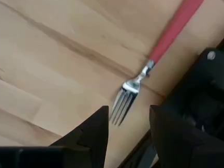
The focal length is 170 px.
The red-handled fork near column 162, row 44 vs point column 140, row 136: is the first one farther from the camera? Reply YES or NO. NO
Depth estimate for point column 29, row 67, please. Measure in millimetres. Roughly 219 mm from the viewpoint.
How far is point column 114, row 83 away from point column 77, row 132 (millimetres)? Close to 164 mm.
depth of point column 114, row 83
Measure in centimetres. 23.1 cm or so.
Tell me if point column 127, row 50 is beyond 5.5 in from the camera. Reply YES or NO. YES
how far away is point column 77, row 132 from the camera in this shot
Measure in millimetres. Close to 69 mm.
